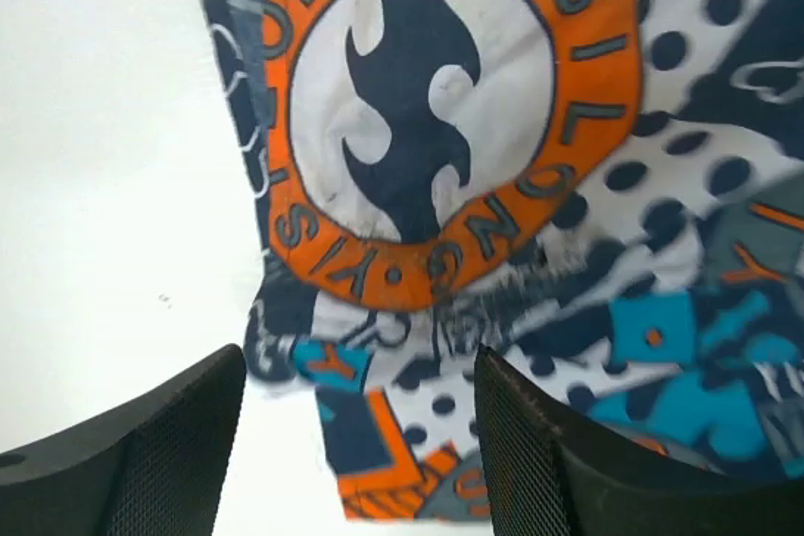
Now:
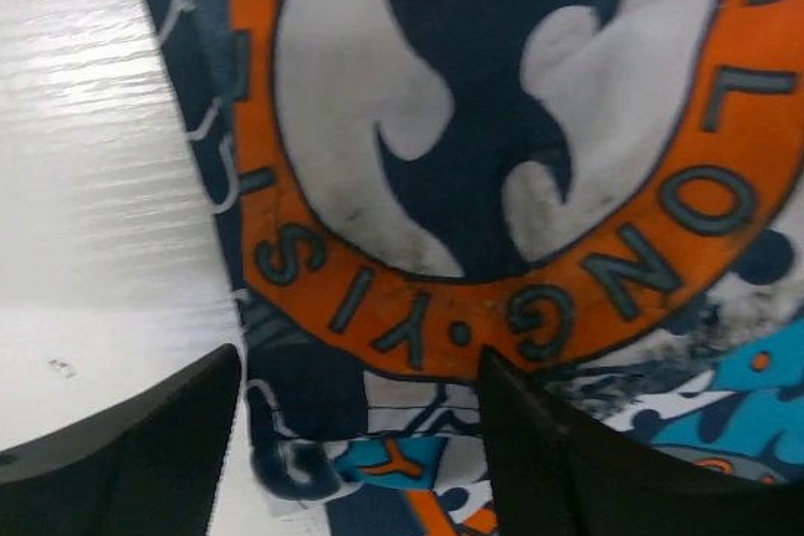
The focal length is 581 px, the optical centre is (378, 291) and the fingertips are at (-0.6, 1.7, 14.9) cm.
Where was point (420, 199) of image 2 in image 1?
[376, 189]
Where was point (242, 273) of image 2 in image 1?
[268, 238]
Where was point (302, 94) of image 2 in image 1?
[303, 123]
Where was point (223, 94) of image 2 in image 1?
[261, 124]
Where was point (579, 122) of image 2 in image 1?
[476, 138]
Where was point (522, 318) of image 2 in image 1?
[435, 268]
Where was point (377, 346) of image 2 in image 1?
[331, 278]
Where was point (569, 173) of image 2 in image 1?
[468, 170]
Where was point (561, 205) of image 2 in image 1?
[459, 189]
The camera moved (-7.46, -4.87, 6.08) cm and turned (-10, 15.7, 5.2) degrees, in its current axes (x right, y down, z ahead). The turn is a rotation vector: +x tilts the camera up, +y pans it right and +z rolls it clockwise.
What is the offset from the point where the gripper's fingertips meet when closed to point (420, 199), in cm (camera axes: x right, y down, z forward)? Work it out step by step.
Same point in image 1: (376, 189)
Lens distortion: small
Without the rotation = (376, 189) rotated by (10, -15.7, -5.2) degrees = (193, 81)
Disparity in x = 193 - 420 = -227 px
Pixels from centre = 193 - 378 = -185 px
Depth = (focal length · move right - pixels from centre · move ahead) / disparity = (581 · (-7.46) - (-185) · 6.08) / (-227) = (-4334.26 - (-1124.8)) / (-227) = -3209.46 / (-227) = 14.1 cm
Right of the camera = (x - centre x) · depth / focal length = (420 - 378) · 14.1 / 581 = 1.0 cm
Down from the camera = (y - centre y) · depth / focal length = (199 - 291) · 14.1 / 581 = -2.2 cm
From the fingertips = (right, down, depth) - fingertips = (1.0, -2.2, 14.1) - (-0.6, 1.7, 14.9) = (1.6, -3.9, -0.8) cm
Between the fingers? no
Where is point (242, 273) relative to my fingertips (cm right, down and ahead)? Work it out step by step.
Same point in image 1: (268, 238)
Lens distortion: small
Without the rotation = (268, 238) rotated by (10, -15.7, -5.2) degrees = (72, 141)
Disparity in x = 72 - 242 = -170 px
Pixels from centre = 72 - 378 = -306 px
Depth = (focal length · move right - pixels from centre · move ahead) / disparity = (581 · (-7.46) - (-306) · 6.08) / (-170) = (-4334.26 - (-1860.48)) / (-170) = -2473.78 / (-170) = 14.6 cm
Right of the camera = (x - centre x) · depth / focal length = (242 - 378) · 14.6 / 581 = -3.4 cm
Down from the camera = (y - centre y) · depth / focal length = (273 - 291) · 14.6 / 581 = -0.5 cm
From the fingertips = (right, down, depth) - fingertips = (-3.4, -0.5, 14.6) - (-0.6, 1.7, 14.9) = (-2.8, -2.2, -0.3) cm
Between the fingers? maybe
